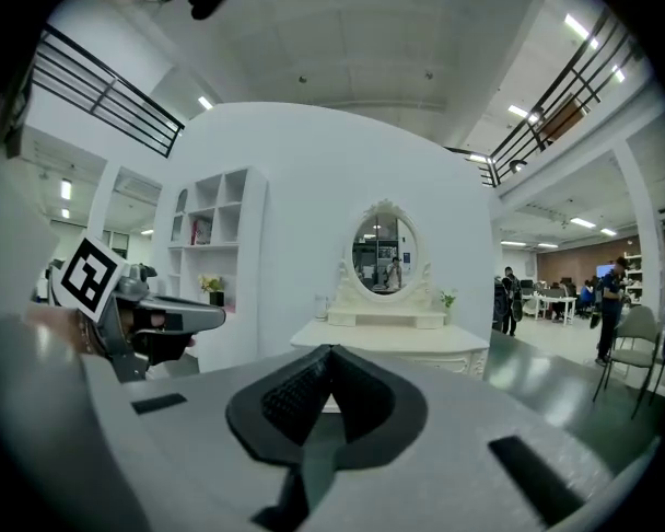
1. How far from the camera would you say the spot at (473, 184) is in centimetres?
103.2 cm
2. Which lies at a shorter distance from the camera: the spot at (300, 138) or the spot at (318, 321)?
the spot at (318, 321)
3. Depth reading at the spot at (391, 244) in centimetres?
112.5 cm
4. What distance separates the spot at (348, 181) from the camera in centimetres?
119.3 cm
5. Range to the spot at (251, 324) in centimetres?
116.5 cm
